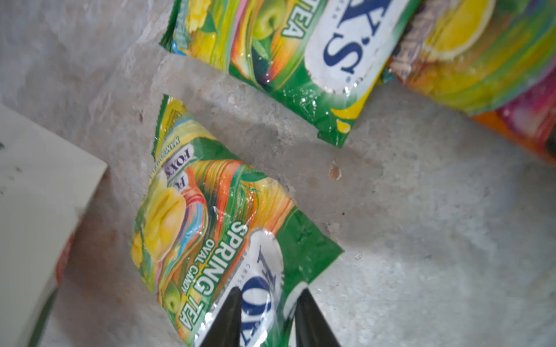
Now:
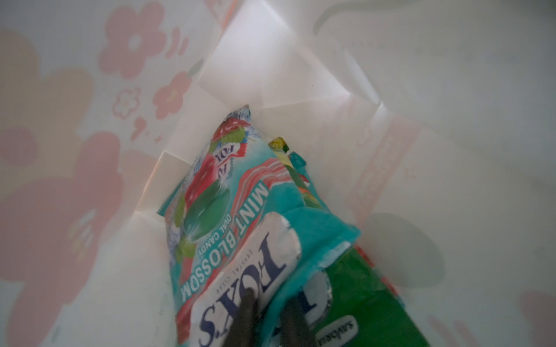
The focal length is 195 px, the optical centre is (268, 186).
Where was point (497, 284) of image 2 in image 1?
[125, 269]
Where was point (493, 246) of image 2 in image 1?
[125, 248]
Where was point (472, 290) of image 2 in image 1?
[118, 272]
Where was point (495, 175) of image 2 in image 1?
[128, 206]
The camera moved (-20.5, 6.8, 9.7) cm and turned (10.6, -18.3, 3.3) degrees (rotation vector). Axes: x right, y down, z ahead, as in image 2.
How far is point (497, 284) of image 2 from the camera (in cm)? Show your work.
Match in image 1: (125, 269)
Lens distortion: small, but non-square pixels can throw off triangulation
Estimated depth ≈ 11.3 cm
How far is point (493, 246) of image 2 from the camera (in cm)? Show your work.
Match in image 1: (125, 248)
Lens distortion: small
Corrected for the turn = (125, 248) rotated by (-10.6, 18.3, -3.3) degrees = (202, 283)
Shift in x = 202 − 493 = -291 px
Pixels from centre = 202 − 268 = -66 px
Depth = (focal length × move right − pixels from centre × move ahead) / shift = (195 × (-20.5) − (-66) × 9.7) / (-291) = (-3997.5 − (-640.2)) / (-291) = -3357.3 / (-291) = 11.5 cm
